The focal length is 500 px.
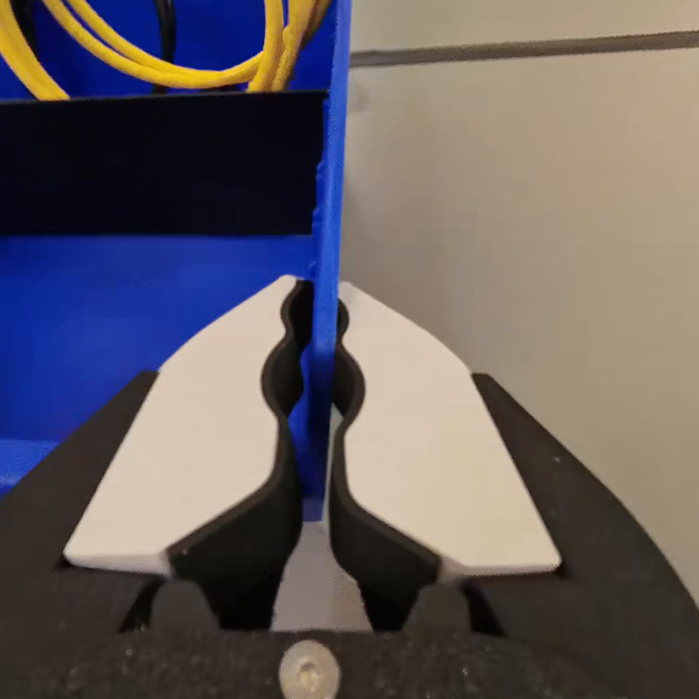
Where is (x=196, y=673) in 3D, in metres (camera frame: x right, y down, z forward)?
(-0.015, 0.031, 0.050)

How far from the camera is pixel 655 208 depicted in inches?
11.40

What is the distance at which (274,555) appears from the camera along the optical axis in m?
0.074

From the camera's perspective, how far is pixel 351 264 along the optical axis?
0.922ft

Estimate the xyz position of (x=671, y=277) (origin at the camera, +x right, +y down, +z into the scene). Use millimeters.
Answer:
(160, -38, 263)

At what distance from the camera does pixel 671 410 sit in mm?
225

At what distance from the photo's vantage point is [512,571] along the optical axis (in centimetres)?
6.6

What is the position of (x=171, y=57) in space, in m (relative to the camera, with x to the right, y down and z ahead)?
(-0.092, -0.150, 0.243)

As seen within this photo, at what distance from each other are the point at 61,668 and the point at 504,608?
0.048m

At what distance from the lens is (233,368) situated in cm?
9.4

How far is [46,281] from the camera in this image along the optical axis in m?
0.235

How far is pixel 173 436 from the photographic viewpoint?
79 mm

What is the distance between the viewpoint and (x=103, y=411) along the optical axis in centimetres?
8.2
